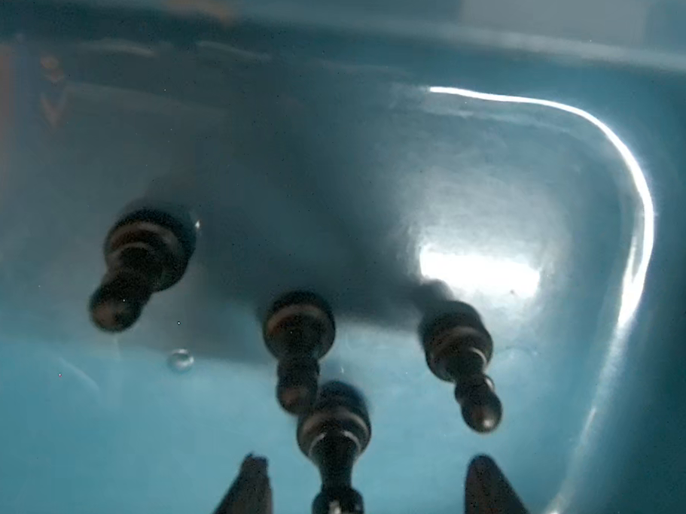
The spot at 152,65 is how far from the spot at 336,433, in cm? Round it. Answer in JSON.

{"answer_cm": 8}

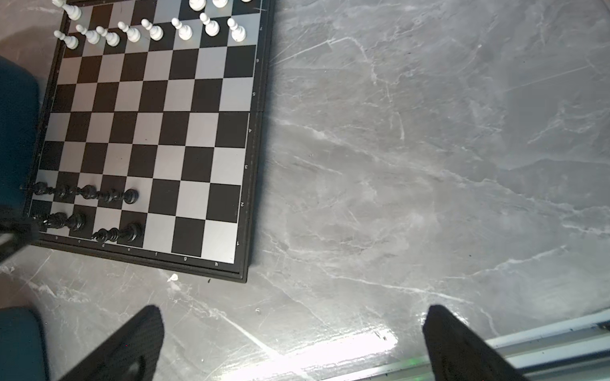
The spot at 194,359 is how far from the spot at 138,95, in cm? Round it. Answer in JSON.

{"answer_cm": 28}

